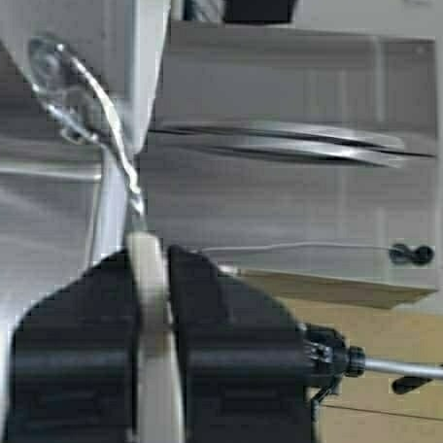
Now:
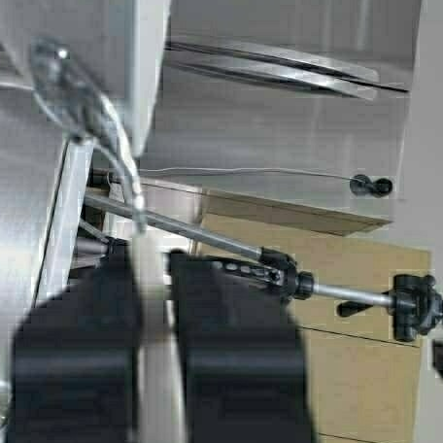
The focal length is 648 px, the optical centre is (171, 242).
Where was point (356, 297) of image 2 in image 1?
[412, 372]
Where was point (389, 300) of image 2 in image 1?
out of view
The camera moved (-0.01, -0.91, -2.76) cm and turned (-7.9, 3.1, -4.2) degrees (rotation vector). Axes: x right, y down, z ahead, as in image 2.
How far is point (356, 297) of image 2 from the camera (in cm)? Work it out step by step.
In image 1: (412, 372)
Lens distortion: small
Without the rotation = (412, 372) rotated by (7.9, -3.1, 4.2) degrees = (362, 295)
Parallax in x = 362 - 356 = 6 px, too small to triangulate
Depth: about 91.3 cm
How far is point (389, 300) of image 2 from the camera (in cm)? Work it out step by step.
In image 1: out of view, so can't triangulate
Depth: about 91.7 cm
